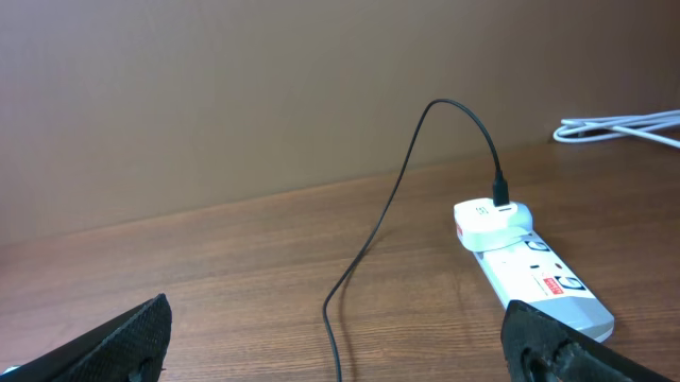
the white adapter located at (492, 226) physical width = 6.9cm
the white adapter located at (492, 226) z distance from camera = 33.1cm
